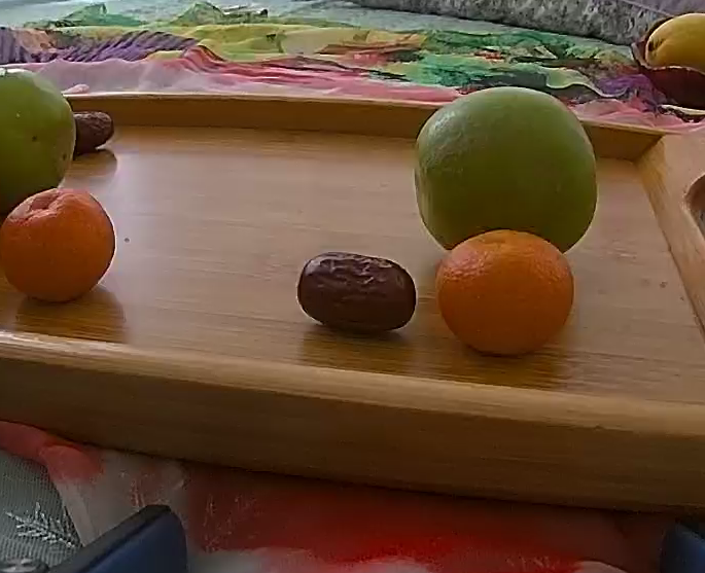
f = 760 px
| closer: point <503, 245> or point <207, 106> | point <503, 245> |
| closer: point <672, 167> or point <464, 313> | point <464, 313> |
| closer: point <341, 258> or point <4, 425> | point <4, 425> |
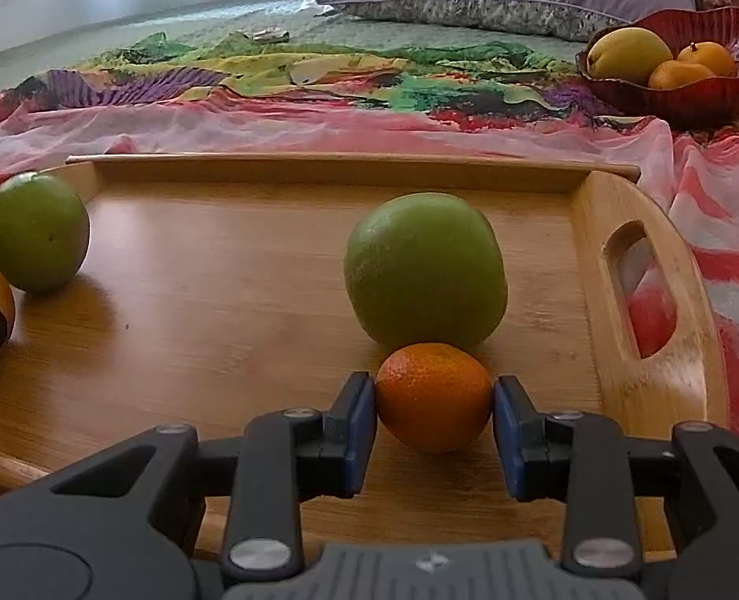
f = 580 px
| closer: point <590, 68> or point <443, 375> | point <443, 375> |
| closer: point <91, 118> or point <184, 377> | point <184, 377> |
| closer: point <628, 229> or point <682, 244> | point <682, 244> |
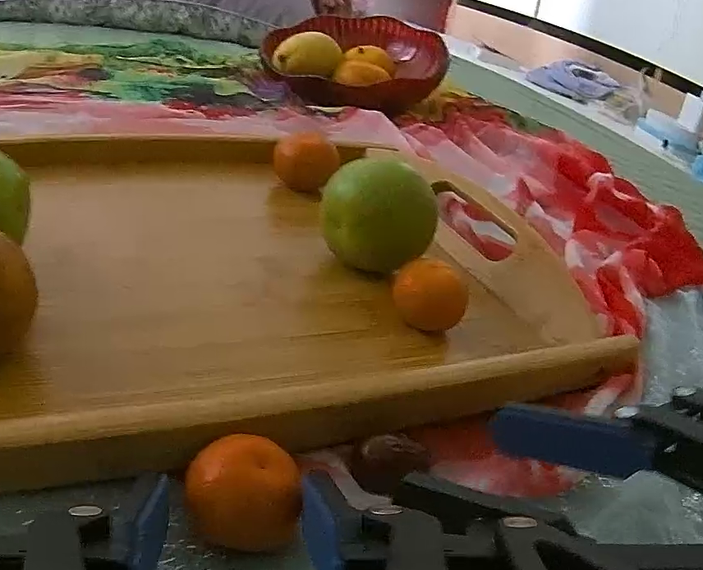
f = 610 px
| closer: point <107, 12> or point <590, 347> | point <590, 347> |
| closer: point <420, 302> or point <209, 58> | point <420, 302> |
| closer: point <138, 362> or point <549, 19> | point <138, 362> |
